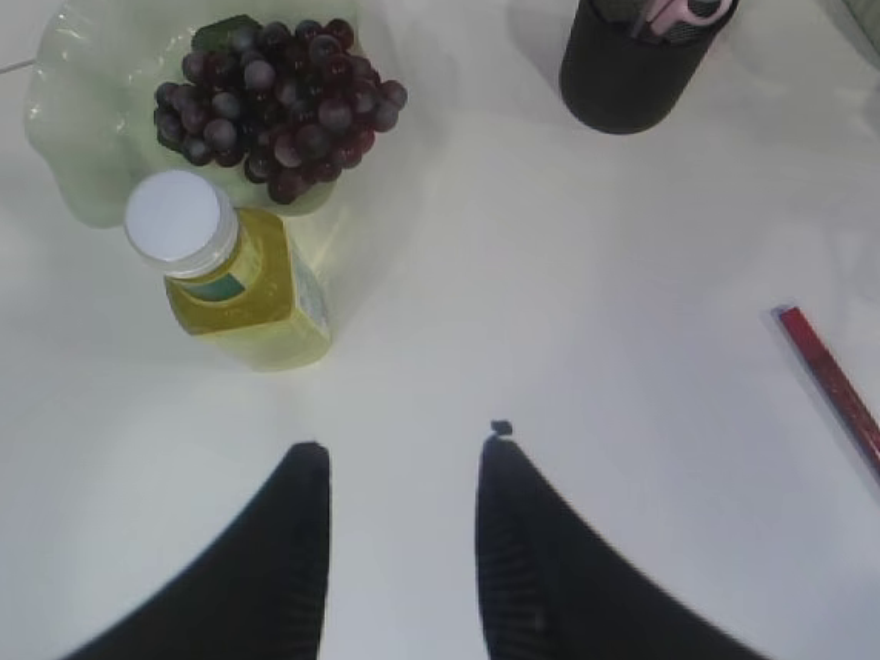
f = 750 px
left/right + up/down from the tool axis to the grape at pixel (334, 111)
I need it in cm. A rough figure will do. Don't use digits. -> three centimetres left / two centimetres up
does the gripper need to shift left to line up with the bottle
Answer yes or no. -> yes
Report the depth value at the grape at pixel (334, 111). I need it in cm. A rough figure will do. Don't use digits. -> forty-one centimetres
How much reach is still needed along the approach axis to get level with the bottle in cm? A rough figure will do. Don't use digits. -> twenty-two centimetres
